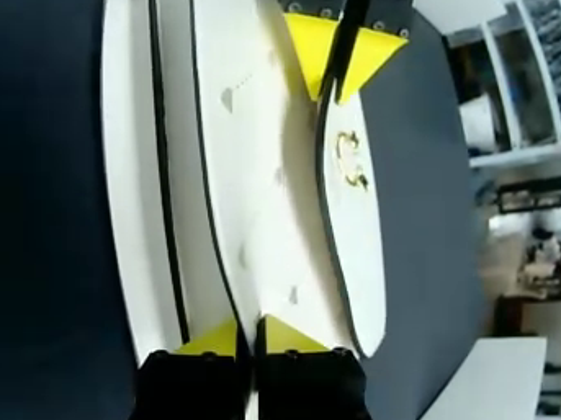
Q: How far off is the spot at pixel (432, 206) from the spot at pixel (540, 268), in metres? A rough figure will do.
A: About 3.62 m apart.
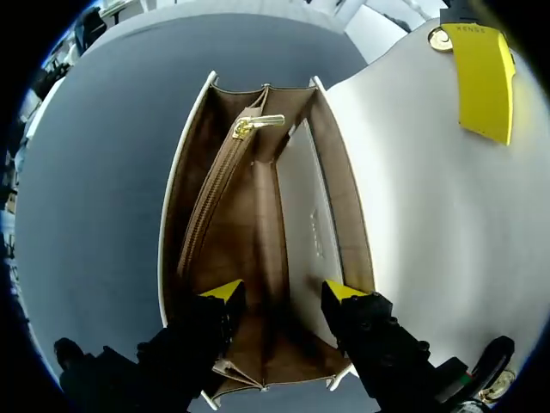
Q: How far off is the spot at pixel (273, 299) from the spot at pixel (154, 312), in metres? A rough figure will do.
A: About 0.14 m apart.
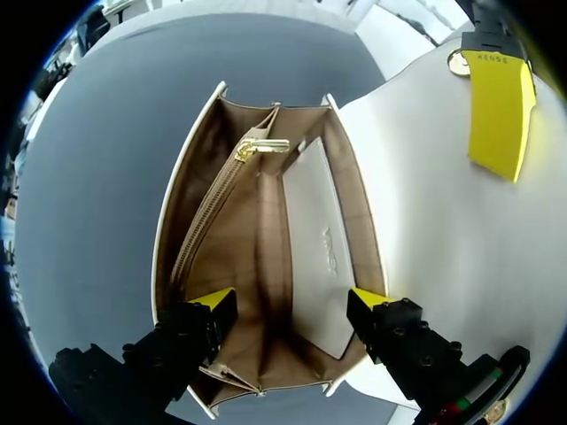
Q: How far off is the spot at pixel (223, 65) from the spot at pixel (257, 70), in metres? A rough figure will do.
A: About 0.06 m apart.
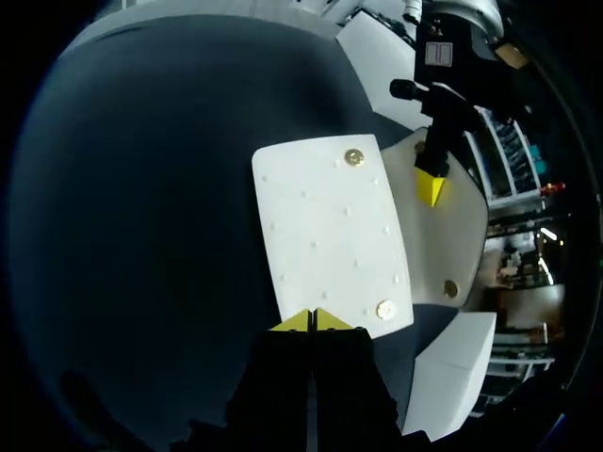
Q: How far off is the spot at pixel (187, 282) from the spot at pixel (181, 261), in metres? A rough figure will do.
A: About 0.02 m apart.
